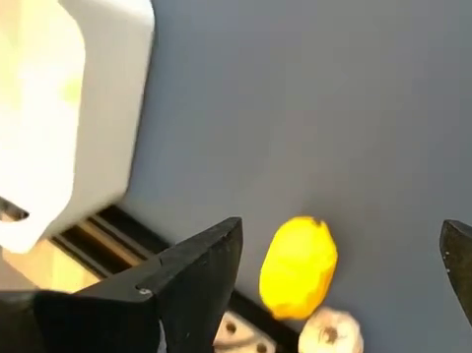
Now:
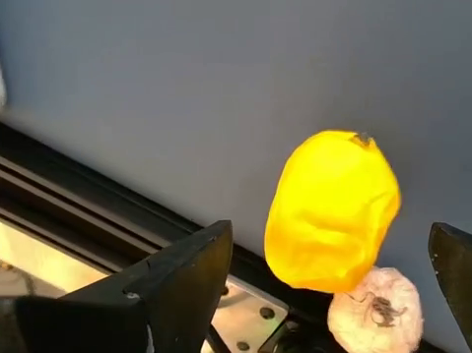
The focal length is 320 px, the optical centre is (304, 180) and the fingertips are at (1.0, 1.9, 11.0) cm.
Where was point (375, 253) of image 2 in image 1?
[324, 291]
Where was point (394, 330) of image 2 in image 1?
[338, 348]
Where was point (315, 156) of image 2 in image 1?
[289, 230]
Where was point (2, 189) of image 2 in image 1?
[93, 244]
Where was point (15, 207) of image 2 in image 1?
[95, 256]
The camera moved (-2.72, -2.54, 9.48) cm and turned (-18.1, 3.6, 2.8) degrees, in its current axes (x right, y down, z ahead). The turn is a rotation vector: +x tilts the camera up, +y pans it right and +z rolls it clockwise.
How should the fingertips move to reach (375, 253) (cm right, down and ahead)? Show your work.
In image 1: (324, 291)
Lens distortion: small
With the camera's turn undone = (324, 291) rotated by (18.1, -3.6, -2.8) degrees = (306, 185)
Shift in x = 306 - 375 = -69 px
Pixels from centre = 306 - 304 = 2 px
Depth = (focal length · move right - pixels from centre · move ahead) / shift = (320 · (-2.72) - 2 · 9.48) / (-69) = (-870.4 - 18.96) / (-69) = -889.36 / (-69) = 12.9 cm
Right of the camera = (x - centre x) · depth / focal length = (375 - 304) · 12.9 / 320 = 2.9 cm
Down from the camera = (y - centre y) · depth / focal length = (253 - 180) · 12.9 / 320 = 2.9 cm
Offset = (right, down, depth) - fingertips = (2.9, 2.9, 12.9) - (1.0, 1.9, 11.0) = (1.9, 1.0, 1.9) cm
Between the fingers? maybe
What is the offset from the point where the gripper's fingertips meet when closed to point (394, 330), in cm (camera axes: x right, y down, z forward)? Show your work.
In image 1: (338, 348)
Lens distortion: small
With the camera's turn undone = (338, 348) rotated by (18.1, -3.6, -2.8) degrees = (320, 233)
Shift in y = 233 - 330 = -97 px
Pixels from centre = 233 - 180 = 53 px
Depth = (focal length · move down - pixels from centre · move ahead) / shift = (320 · (-2.54) - 53 · 9.48) / (-97) = (-812.8 - 502.44) / (-97) = -1315.24 / (-97) = 13.6 cm
Right of the camera = (x - centre x) · depth / focal length = (394 - 304) · 13.6 / 320 = 3.8 cm
Down from the camera = (y - centre y) · depth / focal length = (330 - 180) · 13.6 / 320 = 6.4 cm
Offset = (right, down, depth) - fingertips = (3.8, 6.4, 13.6) - (1.0, 1.9, 11.0) = (2.8, 4.5, 2.6) cm
Between the fingers? no
